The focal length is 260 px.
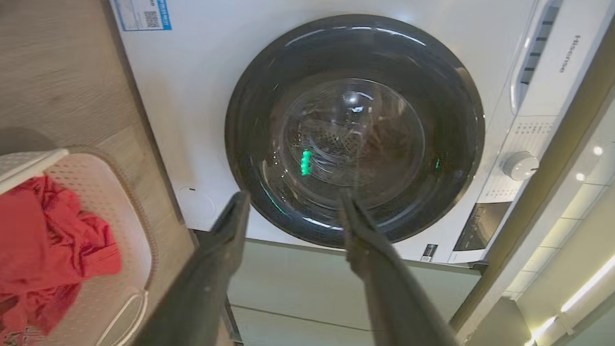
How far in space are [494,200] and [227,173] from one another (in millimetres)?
574

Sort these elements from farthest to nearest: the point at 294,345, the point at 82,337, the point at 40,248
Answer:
1. the point at 294,345
2. the point at 82,337
3. the point at 40,248

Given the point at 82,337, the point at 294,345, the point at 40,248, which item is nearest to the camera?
the point at 40,248

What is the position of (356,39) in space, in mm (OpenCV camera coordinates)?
(73, -199, 377)

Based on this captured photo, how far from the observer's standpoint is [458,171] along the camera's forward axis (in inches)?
18.33

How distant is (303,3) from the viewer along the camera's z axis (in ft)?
1.268

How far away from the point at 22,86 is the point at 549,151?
0.860m

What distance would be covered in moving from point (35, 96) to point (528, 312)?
194.1cm

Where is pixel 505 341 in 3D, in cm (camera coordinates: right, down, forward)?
(92.6, 79.0, 119.9)

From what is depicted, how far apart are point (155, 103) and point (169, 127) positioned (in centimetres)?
5.7

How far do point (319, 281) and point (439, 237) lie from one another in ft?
1.297

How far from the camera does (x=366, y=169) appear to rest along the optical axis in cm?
54.9

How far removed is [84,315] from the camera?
39.9 centimetres

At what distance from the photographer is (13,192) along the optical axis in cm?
30.5

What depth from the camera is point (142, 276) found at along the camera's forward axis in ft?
1.484

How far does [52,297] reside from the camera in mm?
380

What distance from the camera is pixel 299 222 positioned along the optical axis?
604mm

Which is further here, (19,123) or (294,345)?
(294,345)

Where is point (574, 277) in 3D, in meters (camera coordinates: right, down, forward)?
(1.100, 0.431, 1.038)

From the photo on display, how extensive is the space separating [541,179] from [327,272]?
566 millimetres

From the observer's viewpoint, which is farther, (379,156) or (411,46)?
(379,156)

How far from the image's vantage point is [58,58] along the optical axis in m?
0.392
